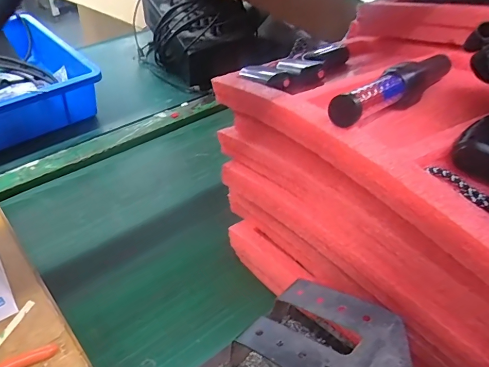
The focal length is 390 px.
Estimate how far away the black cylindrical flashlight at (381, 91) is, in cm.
29.5
